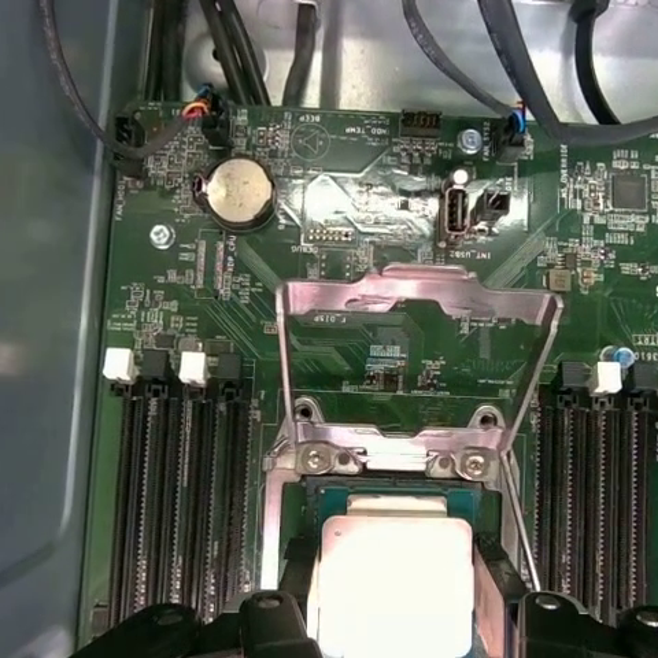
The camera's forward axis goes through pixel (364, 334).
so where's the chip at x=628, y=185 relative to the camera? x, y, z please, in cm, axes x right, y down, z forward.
(8.5, -4.8, 17.3)
